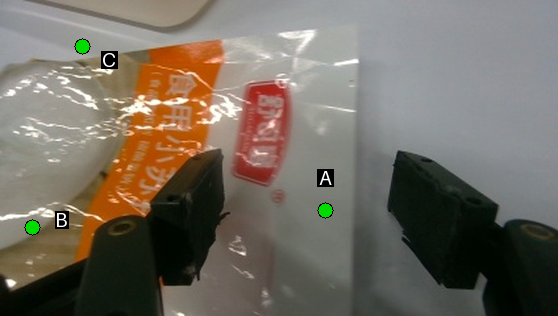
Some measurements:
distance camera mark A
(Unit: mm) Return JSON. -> {"result_mm": 100}
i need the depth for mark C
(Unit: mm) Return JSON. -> {"result_mm": 194}
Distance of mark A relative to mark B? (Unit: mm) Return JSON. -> {"result_mm": 117}
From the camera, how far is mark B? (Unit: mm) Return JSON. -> {"result_mm": 115}
